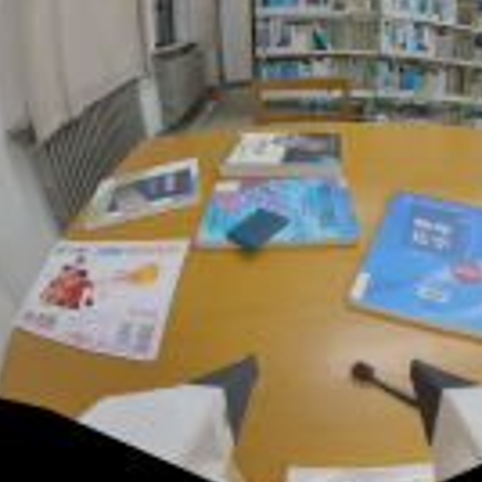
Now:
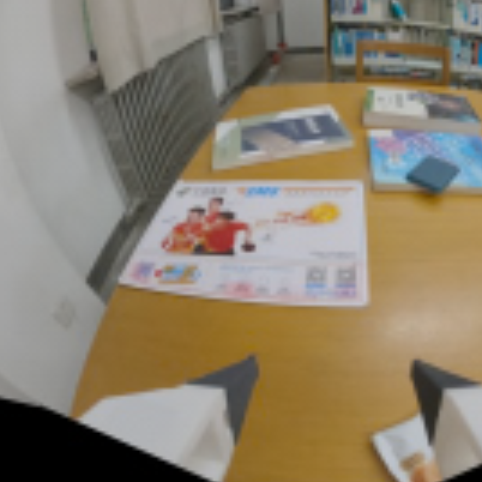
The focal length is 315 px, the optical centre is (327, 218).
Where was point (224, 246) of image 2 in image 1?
[74, 301]
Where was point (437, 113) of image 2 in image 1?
[293, 157]
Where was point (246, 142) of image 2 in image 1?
[113, 202]
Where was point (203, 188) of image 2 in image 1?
[74, 248]
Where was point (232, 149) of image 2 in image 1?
[100, 210]
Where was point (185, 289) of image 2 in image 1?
[47, 333]
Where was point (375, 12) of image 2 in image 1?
[300, 44]
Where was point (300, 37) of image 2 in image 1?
[239, 71]
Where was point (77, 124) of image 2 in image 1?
[16, 171]
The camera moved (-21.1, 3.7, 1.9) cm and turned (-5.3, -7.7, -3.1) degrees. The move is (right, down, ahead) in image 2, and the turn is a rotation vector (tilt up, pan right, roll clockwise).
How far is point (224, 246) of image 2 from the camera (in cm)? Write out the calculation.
Same point in image 1: (74, 301)
Lens distortion: too large to triangulate
Estimated depth ≈ 39.0 cm
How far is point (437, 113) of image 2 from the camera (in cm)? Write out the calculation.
Same point in image 1: (293, 157)
Lens distortion: too large to triangulate
Estimated depth ≈ 62.5 cm
